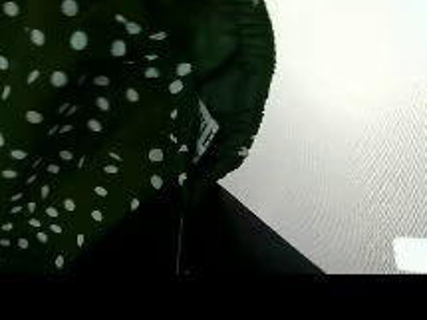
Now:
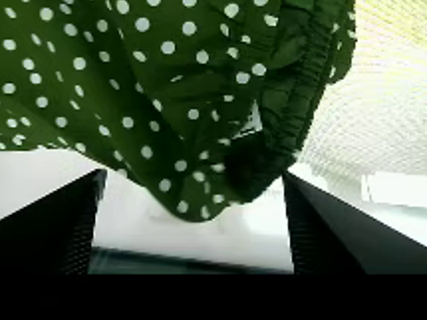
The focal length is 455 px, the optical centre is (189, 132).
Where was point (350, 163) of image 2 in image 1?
[374, 209]
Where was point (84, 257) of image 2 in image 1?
on the gripper
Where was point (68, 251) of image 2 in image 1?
on the gripper
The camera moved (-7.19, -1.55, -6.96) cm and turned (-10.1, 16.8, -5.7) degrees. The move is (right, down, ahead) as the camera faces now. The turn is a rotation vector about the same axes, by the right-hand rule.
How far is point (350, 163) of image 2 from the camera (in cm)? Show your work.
Match in image 1: (374, 209)
Lens distortion: small
Corrected for the turn = (374, 209) rotated by (10.1, -16.8, 5.7) degrees = (226, 135)
Parallax in x = 226 - 350 = -124 px
Pixels from centre = 226 - 189 = 37 px
Depth = (focal length * move right - pixels from centre * move ahead) / parallax = (455 * (-7.19) - 37 * (-6.96)) / (-124) = (-3271.45 - (-257.52)) / (-124) = -3013.93 / (-124) = 24.3 cm
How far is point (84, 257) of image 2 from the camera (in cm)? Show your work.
Match in image 1: it moves with the camera, so can't triangulate
Depth ≈ 17.6 cm
